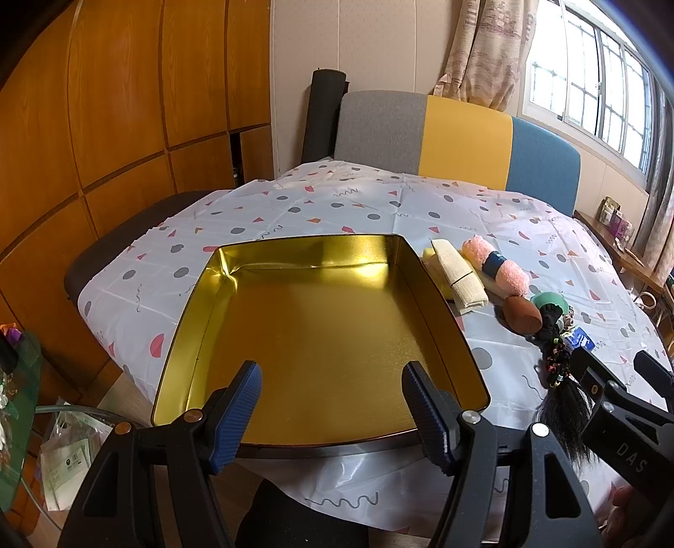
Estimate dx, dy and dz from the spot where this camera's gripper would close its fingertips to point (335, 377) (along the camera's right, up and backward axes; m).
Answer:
(0.004, -0.048, -0.121)

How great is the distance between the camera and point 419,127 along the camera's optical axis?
85.2cm

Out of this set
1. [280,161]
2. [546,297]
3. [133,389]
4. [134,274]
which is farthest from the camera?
[280,161]

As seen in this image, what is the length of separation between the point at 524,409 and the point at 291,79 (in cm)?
165.7

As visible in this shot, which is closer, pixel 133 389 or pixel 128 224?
pixel 128 224

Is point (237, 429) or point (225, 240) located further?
point (225, 240)

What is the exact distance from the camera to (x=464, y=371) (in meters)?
0.211

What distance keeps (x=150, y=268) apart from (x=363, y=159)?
93.4 centimetres

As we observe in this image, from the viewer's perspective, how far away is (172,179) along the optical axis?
31.77 inches

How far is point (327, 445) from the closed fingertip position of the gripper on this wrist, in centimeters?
7.1

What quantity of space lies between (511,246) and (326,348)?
1.635ft

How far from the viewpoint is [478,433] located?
0.061 m

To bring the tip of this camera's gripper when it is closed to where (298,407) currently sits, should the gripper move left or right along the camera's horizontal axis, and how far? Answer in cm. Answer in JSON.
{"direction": "left", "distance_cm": 3.1}

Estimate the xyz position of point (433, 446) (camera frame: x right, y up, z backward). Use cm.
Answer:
(3.3, -4.9, -6.9)

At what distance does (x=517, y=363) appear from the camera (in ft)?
0.827

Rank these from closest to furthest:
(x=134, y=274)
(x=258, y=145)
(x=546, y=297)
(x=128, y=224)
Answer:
(x=546, y=297) → (x=134, y=274) → (x=128, y=224) → (x=258, y=145)

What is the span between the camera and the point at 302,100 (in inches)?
45.43

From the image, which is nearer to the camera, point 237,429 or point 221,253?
point 237,429

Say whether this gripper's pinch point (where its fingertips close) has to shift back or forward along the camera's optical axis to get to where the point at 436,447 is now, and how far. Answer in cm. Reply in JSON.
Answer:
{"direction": "back", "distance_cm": 6.3}

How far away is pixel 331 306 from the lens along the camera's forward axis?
329mm

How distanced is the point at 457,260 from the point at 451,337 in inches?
4.94

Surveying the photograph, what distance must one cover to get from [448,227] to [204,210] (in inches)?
23.89

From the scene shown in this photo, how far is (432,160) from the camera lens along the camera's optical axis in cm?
89.6

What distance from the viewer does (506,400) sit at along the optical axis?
216mm

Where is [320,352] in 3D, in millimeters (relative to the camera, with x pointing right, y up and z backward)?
(-12, -62, -276)

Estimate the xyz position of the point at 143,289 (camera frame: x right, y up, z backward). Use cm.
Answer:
(-31.9, 0.9, -35.8)

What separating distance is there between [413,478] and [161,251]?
0.558 metres
